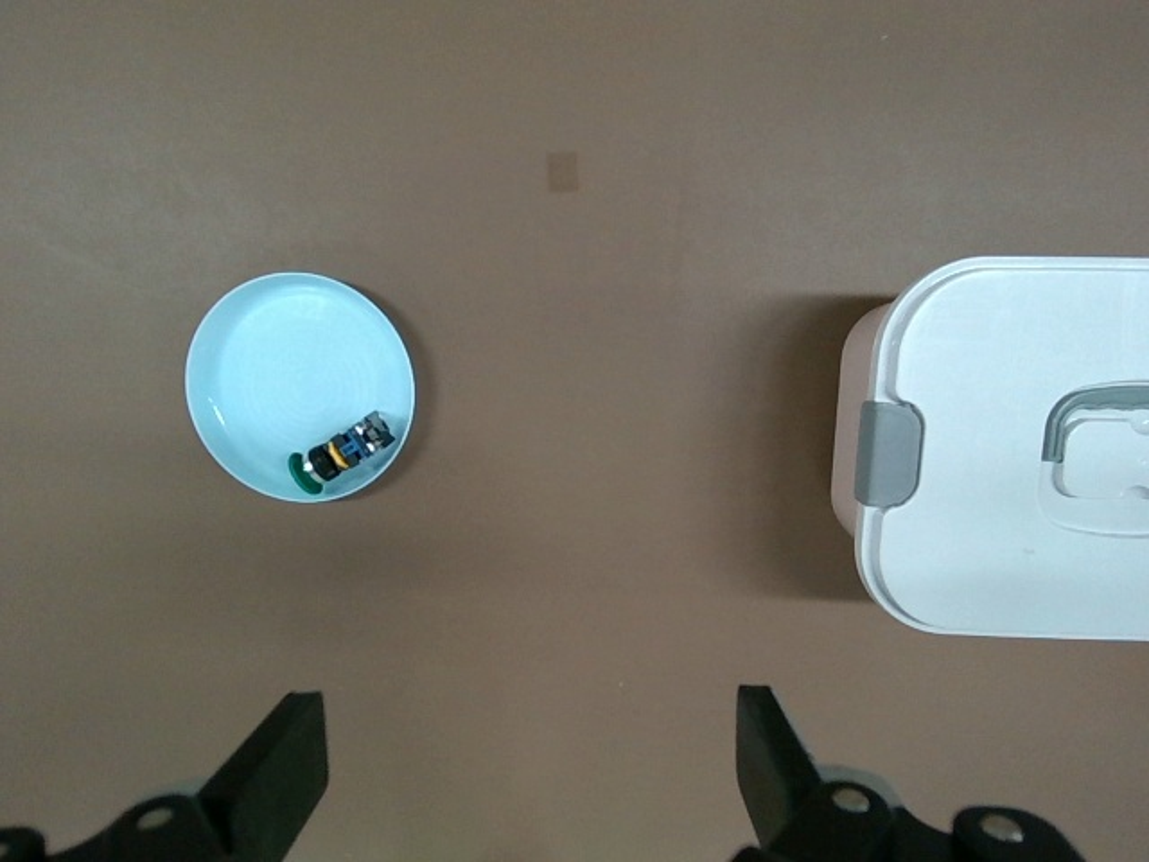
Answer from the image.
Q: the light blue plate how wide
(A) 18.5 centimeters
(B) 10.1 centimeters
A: A
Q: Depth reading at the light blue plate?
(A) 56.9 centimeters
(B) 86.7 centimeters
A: A
